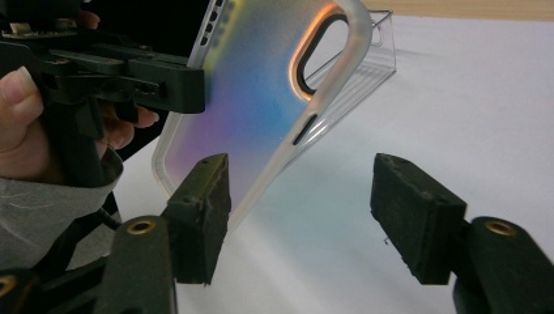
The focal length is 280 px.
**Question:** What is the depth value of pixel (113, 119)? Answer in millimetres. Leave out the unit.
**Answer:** 210

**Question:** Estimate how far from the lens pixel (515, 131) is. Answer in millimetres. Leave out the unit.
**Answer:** 235

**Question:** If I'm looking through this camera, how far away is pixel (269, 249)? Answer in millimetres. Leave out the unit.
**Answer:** 249

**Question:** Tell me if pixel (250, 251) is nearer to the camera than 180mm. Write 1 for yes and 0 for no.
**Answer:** 0

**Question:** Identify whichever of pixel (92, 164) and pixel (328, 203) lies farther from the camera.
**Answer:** pixel (328, 203)

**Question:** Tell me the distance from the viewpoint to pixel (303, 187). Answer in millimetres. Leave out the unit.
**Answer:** 282

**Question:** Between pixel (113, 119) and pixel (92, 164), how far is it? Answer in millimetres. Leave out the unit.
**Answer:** 36

